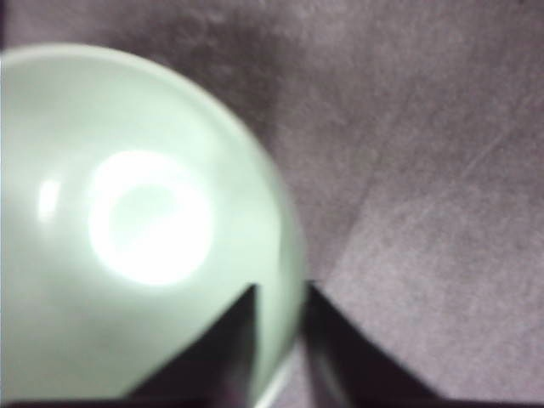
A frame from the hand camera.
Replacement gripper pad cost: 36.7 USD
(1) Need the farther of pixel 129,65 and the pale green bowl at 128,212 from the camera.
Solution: It's the pale green bowl at 128,212.
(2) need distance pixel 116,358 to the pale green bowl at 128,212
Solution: approx 57 mm
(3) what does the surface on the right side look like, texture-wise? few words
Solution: mottled, with faint scratch-like lines
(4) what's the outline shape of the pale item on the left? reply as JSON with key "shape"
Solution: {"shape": "round"}
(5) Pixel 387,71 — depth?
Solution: 148 mm, roughly.
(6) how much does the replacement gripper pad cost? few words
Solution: 36.7 USD
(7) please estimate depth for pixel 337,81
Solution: Close to 150 mm.
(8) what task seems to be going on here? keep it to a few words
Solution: gripping or handling a dish by its rim
